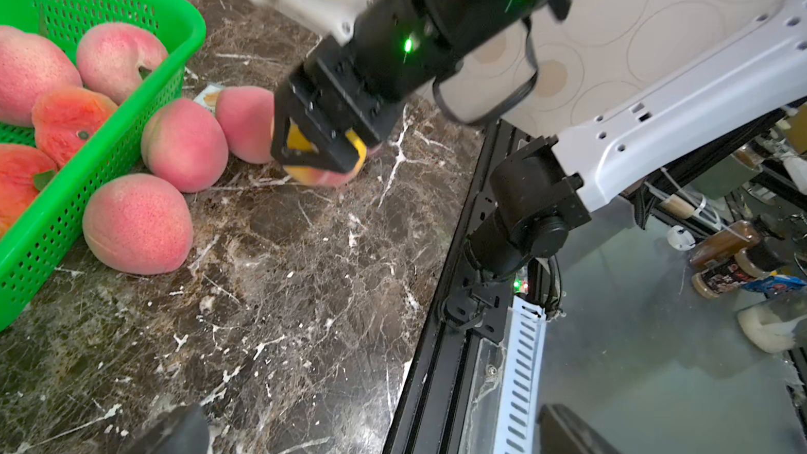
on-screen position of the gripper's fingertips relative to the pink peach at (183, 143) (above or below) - Below.
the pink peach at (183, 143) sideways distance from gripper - Left: 166 mm.
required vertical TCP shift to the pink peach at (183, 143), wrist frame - Up: 8 mm.
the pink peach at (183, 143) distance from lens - 308 mm.
